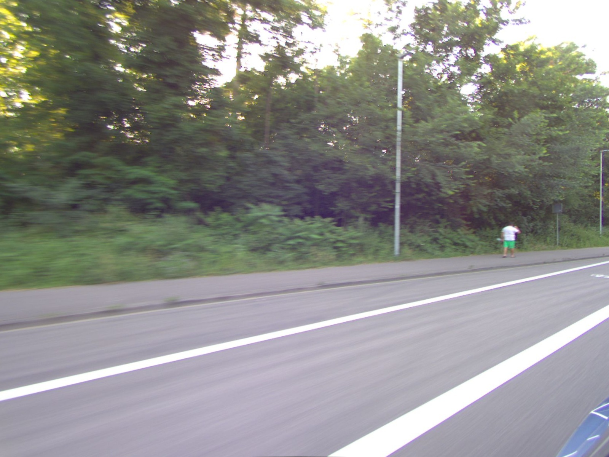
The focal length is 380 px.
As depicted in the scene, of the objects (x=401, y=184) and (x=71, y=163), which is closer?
(x=71, y=163)

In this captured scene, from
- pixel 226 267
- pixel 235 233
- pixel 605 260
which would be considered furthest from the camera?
pixel 605 260

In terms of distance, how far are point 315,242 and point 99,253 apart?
7.66 meters

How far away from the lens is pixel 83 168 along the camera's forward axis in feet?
56.1

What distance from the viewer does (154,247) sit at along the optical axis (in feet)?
34.7

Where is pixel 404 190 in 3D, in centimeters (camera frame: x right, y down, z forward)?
(483, -176, 1841)

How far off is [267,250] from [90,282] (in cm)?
625

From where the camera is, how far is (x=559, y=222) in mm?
30624

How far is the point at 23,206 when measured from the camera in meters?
15.0

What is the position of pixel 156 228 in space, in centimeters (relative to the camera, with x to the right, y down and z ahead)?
(-422, 1, 1075)

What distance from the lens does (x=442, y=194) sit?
18465 millimetres

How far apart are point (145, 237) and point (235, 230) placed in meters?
3.40

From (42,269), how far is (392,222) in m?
15.6

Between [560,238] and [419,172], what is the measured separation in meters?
16.6

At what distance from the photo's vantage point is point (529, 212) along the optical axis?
2650cm

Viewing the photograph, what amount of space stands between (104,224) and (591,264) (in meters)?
18.6

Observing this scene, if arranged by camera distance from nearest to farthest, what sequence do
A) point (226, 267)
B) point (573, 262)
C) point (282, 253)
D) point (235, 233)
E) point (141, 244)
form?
point (141, 244) → point (226, 267) → point (282, 253) → point (235, 233) → point (573, 262)

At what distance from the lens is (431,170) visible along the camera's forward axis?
17.6 metres

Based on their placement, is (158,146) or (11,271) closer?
(11,271)

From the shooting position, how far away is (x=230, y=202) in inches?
679

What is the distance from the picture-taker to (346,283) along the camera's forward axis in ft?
33.6

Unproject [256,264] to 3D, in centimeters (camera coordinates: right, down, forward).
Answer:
(-151, 109, 1190)

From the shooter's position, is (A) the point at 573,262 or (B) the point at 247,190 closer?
(B) the point at 247,190
